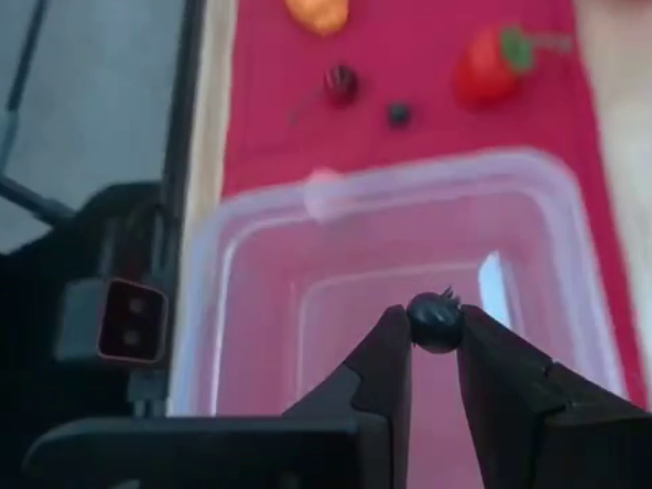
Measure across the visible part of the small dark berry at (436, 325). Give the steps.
Actual span ≈ 1.4 cm
Opposite edges: (430, 292), (442, 352)
Span in the image = √((442 − 430)² + (352 − 292)²) = 61 px
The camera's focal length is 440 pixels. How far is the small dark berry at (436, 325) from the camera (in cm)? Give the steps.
Distance from the camera = focal length × actual span ÷ span in the image = 440 × 1.4 ÷ 61 = 10.1 cm
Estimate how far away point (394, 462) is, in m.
0.064
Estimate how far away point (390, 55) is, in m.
0.298
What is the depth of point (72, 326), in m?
0.220
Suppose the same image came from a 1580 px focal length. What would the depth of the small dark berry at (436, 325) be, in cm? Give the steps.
Distance from the camera = focal length × actual span ÷ span in the image = 1580 × 1.4 ÷ 61 = 36.3 cm
